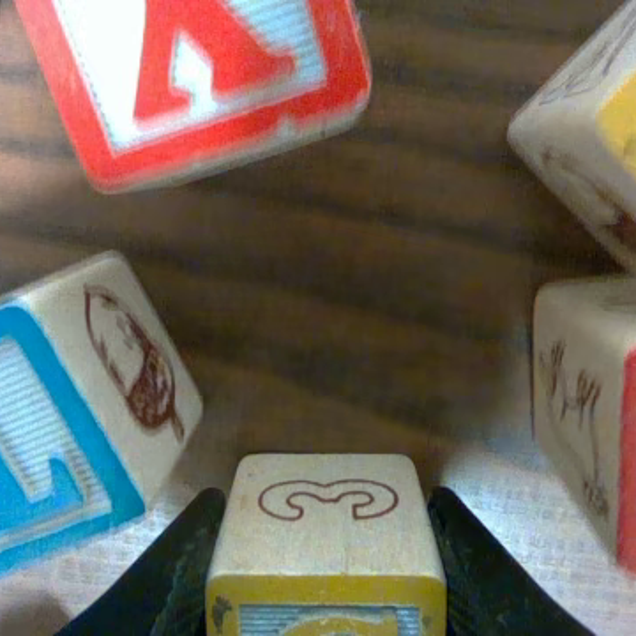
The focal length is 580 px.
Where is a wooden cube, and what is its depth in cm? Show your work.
Pixel: (325, 566)
Endpoints: (216, 545), (435, 545)
Size in pixels = 435 - 216 = 219 px
True size: about 2.9 cm
Depth = focal length * true size / size in pixels = 580 * 2.9 / 219 = 7.7 cm
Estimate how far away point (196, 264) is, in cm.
9.0
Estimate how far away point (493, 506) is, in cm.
10.0
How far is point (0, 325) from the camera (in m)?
0.062
